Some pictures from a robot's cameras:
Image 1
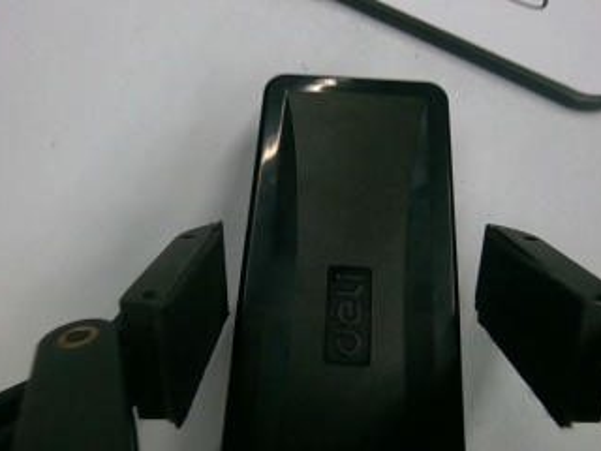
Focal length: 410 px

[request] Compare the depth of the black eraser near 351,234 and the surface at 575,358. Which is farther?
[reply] The black eraser near 351,234
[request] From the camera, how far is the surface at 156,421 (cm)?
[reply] 10.2 centimeters
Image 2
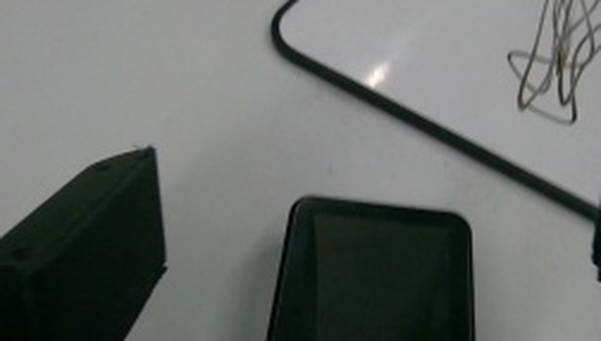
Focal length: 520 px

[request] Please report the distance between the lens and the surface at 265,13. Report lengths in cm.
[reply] 22.2 centimeters
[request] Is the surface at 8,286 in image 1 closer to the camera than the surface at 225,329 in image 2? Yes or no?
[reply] Yes
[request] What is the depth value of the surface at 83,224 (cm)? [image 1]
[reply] 13.2 centimeters
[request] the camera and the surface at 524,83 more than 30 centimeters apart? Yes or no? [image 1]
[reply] No
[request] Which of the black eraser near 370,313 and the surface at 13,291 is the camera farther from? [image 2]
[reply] The black eraser near 370,313
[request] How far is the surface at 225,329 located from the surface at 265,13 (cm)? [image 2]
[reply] 13.3 centimeters
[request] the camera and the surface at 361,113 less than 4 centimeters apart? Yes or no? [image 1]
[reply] No
